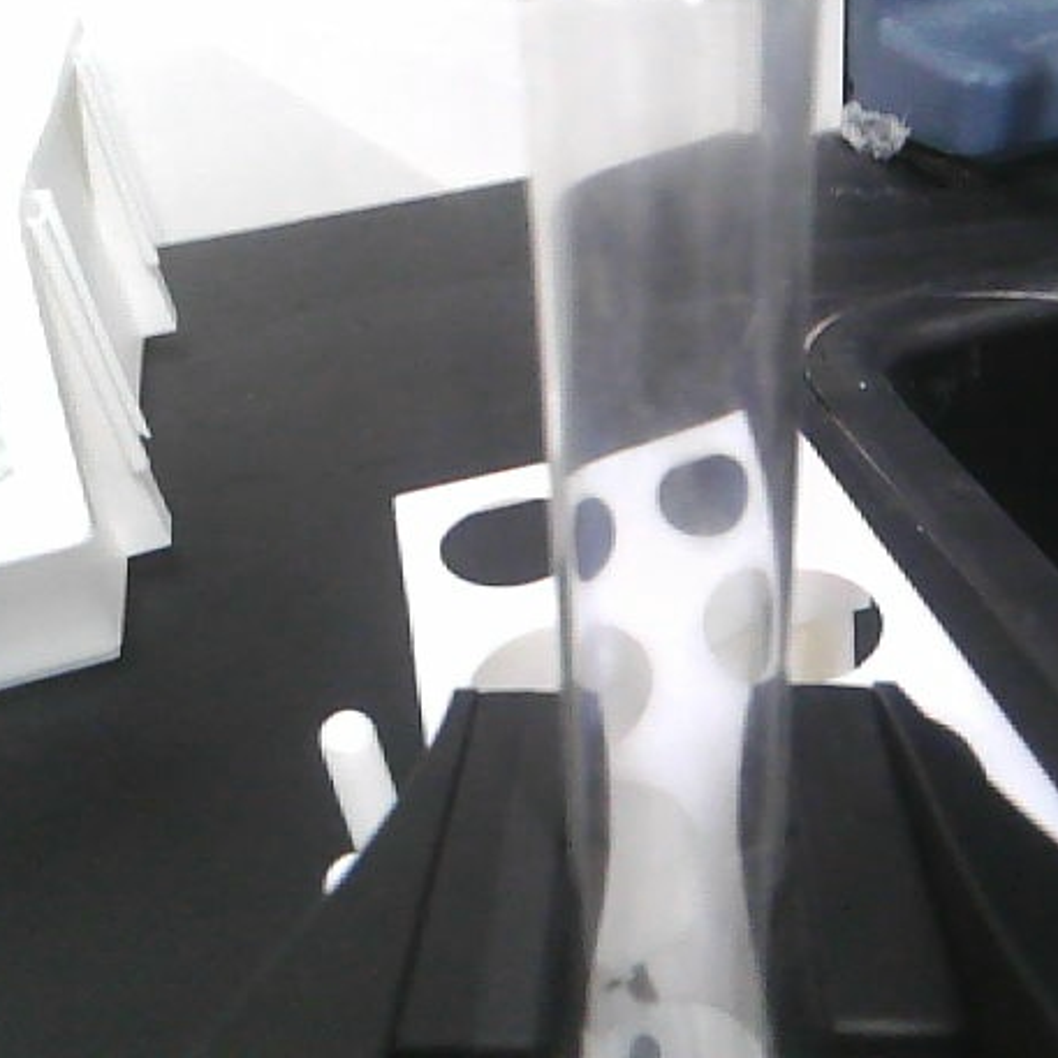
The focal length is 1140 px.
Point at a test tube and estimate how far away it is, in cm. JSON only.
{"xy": [665, 75], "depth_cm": 7.6}
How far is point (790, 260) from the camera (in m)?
0.081
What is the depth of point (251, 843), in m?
0.251
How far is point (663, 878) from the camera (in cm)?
10.1
